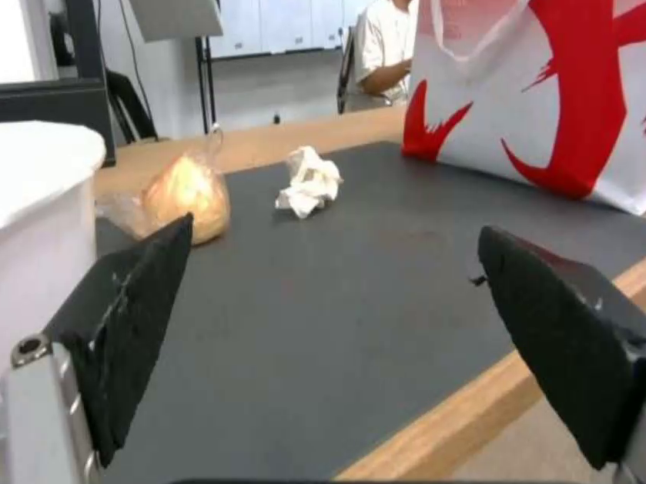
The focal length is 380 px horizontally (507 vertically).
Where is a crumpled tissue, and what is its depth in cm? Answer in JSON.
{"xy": [310, 181], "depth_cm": 39.3}
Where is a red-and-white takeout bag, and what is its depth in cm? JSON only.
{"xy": [553, 75], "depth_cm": 36.2}
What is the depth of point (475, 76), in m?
0.417
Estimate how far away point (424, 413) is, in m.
0.185
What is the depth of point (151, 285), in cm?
9.9
